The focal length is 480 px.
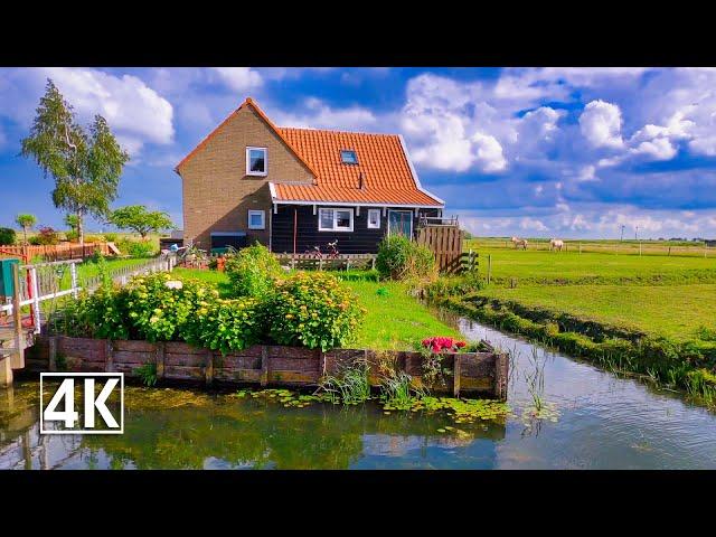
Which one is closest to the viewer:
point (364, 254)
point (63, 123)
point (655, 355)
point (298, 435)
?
point (298, 435)

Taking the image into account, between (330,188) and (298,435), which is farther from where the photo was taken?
(330,188)

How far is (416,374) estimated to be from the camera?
7941 mm

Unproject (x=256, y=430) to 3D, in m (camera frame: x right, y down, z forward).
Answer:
(-1.38, 2.20, 6.57)

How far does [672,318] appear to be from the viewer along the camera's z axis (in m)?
12.3

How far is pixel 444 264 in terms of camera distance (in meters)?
21.1

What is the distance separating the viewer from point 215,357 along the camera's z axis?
8141mm

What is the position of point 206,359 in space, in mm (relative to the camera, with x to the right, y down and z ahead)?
(-2559, 1539, 8156)

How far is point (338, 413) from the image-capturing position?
283 inches

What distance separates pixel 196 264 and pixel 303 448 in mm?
15212

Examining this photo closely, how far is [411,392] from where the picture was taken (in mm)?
7891

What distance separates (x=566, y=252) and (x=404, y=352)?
141ft

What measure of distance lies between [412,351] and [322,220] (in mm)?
16433

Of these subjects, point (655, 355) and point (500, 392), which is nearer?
point (500, 392)

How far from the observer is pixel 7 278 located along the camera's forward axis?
863 cm

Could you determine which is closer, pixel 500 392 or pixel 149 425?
pixel 149 425

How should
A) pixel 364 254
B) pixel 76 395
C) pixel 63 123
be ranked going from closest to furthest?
pixel 76 395 → pixel 364 254 → pixel 63 123

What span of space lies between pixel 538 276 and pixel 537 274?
1.20 meters

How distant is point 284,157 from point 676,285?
18936 mm

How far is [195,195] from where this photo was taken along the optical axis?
24750mm

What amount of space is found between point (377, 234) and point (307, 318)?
1690 centimetres

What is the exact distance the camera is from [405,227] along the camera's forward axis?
2502 cm

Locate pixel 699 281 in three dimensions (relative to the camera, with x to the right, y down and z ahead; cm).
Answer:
(1548, 58, 2189)
